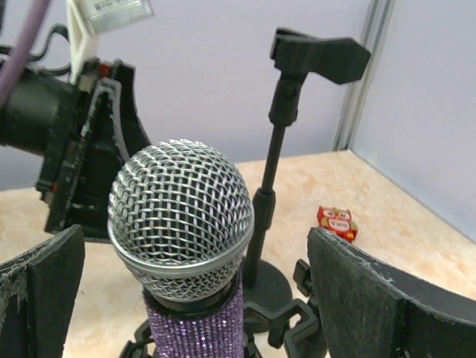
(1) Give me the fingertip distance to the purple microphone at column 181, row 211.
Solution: 28 millimetres
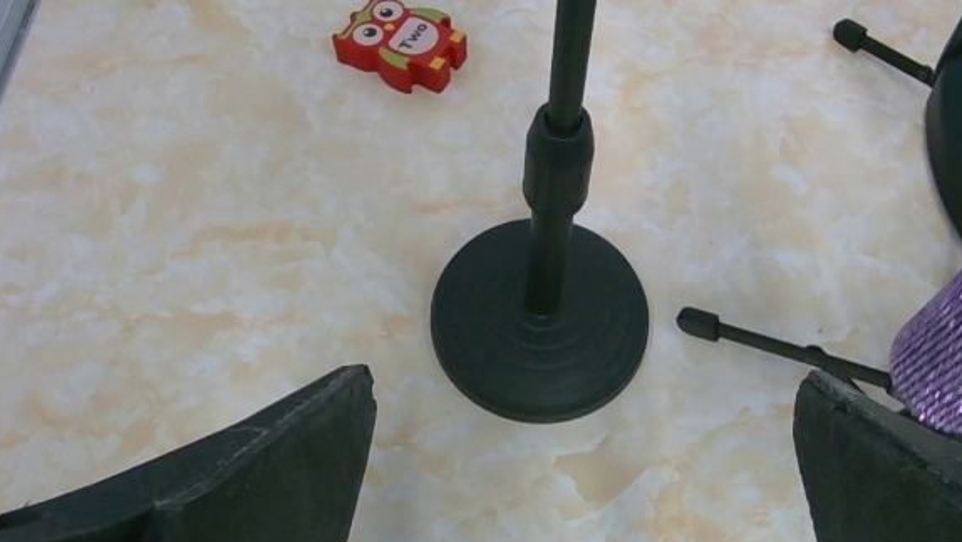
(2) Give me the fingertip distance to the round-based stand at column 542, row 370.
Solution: 198 millimetres
